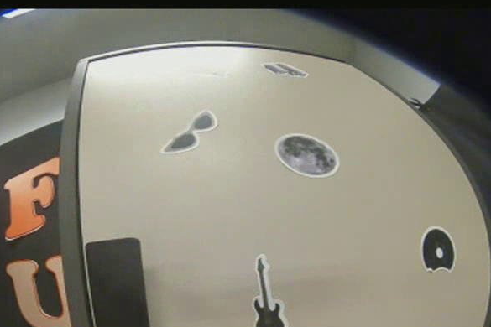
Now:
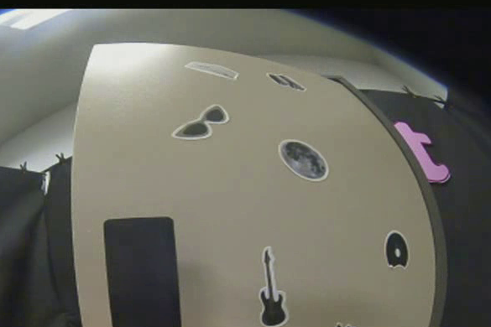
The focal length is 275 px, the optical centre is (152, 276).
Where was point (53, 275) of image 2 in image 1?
out of view
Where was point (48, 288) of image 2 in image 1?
out of view
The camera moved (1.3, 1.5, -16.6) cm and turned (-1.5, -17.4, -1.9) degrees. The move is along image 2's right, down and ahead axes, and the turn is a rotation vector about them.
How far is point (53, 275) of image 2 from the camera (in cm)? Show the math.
Match in image 1: out of view, so can't triangulate
Depth by eye ≈ 135.5 cm
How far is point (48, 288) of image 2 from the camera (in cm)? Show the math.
Match in image 1: out of view, so can't triangulate
Depth by eye ≈ 131.4 cm
